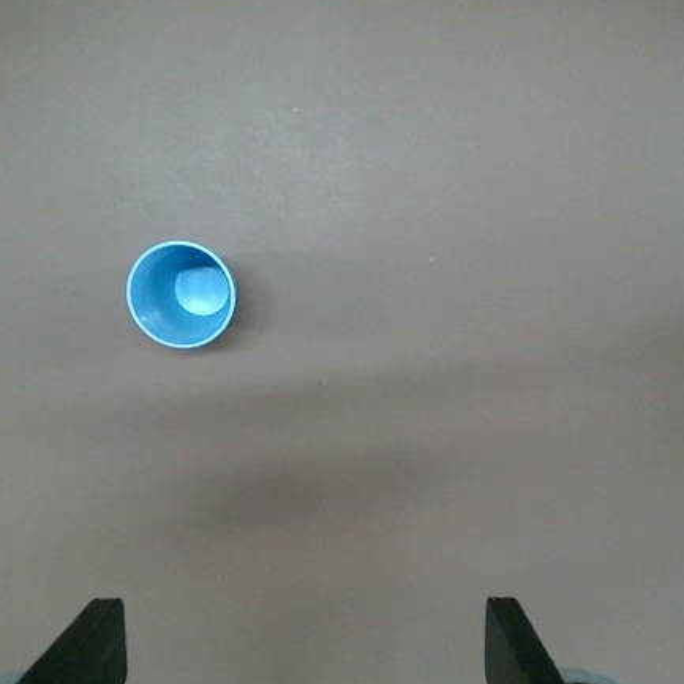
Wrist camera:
[request] how much left or right till im lined up with the blue cup located at (180, 296)
A) right: 0.14 m
B) left: 0.14 m
[reply] B
[request] What distance along the pointing axis separates the jaws from the blue cup located at (180, 296)?
A) 0.09 m
B) 0.39 m
C) 0.19 m
D) 0.04 m
[reply] B
